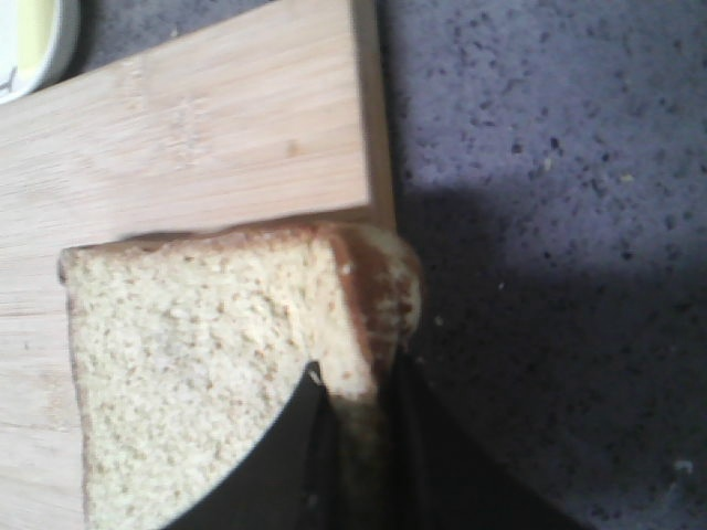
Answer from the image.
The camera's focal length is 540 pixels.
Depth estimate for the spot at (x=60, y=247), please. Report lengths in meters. 0.205 m
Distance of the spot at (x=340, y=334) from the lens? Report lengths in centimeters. 9.9 cm
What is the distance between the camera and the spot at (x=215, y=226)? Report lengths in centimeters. 17.0 cm
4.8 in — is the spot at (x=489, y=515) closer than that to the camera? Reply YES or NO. YES
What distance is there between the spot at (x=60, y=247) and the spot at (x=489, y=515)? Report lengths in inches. 7.5 in
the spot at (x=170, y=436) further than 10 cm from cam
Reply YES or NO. YES
